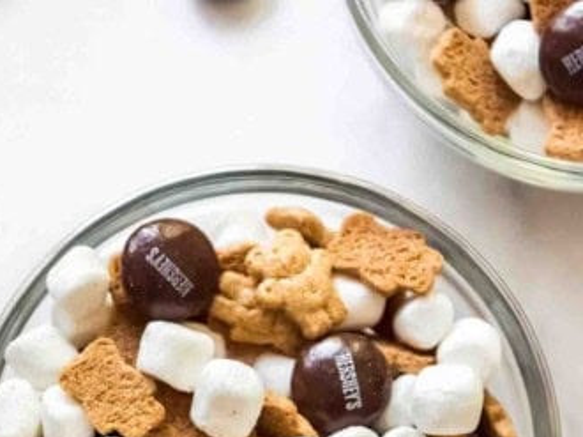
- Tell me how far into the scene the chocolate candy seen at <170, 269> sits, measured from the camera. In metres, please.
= 0.479
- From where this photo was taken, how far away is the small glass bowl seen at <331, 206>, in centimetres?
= 52.8
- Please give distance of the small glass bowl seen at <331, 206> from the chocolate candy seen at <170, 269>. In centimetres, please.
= 6.3
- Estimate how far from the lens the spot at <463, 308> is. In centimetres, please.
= 51.9
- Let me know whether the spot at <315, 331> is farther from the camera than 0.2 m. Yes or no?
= yes
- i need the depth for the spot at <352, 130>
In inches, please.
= 21.3
